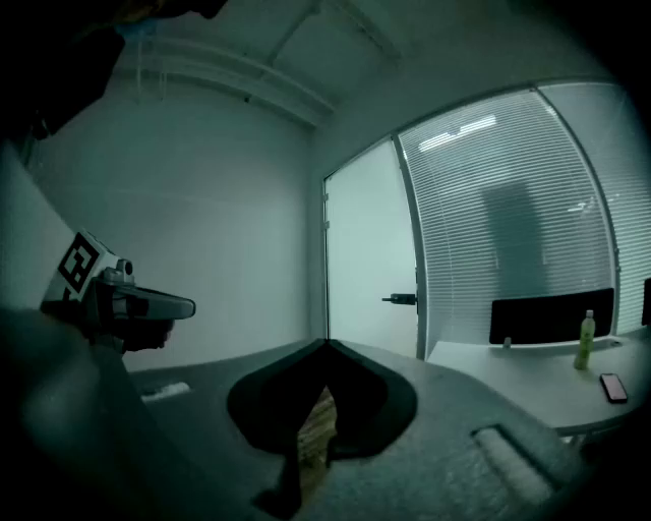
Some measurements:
- What's the range from the camera to the handle at [400, 299]?
1) 0.09 metres 2) 0.94 metres 3) 0.44 metres 4) 0.20 metres
- 2
- Could you check if the surface at [294, 288] is closer to the camera than 0.8 metres?
1) No 2) Yes
- 1
- depth from camera for the surface at [221, 333]
1) 1.75 metres 2) 0.67 metres 3) 1.09 metres 4) 0.42 metres
- 3
- Looking at this photo, what's the depth of the surface at [287, 223]?
1) 1.62 metres 2) 0.79 metres
- 1
- Give the depth of the surface at [208, 192] relative to the camera.
1) 1.97 metres 2) 3.43 metres 3) 1.13 metres
- 3
- depth from camera for the surface at [343, 319]
1) 1.32 metres 2) 1.85 metres 3) 0.67 metres 4) 0.94 metres
- 1
- Say the depth of the surface at [249, 305].
1) 0.61 metres 2) 0.29 metres 3) 1.28 metres 4) 2.70 metres
- 3
- Please report the distance between the lens and the surface at [229, 305].
1) 1.17 metres 2) 5.35 metres 3) 0.55 metres 4) 2.50 metres
- 1
